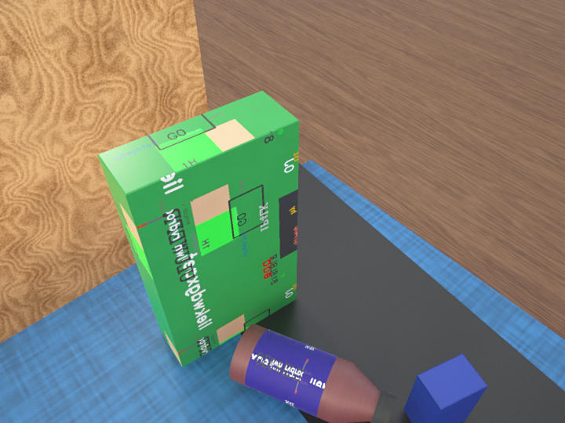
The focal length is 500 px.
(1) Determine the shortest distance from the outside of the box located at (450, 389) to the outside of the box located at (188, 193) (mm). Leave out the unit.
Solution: 149
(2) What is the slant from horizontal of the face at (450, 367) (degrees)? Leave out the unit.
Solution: 0
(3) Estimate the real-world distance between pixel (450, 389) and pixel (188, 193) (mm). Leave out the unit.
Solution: 248
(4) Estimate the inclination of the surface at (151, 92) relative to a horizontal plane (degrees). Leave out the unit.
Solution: 90
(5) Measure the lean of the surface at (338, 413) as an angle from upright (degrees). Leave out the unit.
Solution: 21
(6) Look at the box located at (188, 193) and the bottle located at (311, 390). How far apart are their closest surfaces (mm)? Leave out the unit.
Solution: 18
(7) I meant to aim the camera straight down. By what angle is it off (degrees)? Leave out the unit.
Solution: 44
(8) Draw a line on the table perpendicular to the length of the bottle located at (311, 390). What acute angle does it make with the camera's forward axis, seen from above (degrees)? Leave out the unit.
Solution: 24
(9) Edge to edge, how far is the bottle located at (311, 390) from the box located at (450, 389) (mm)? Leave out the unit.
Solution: 10
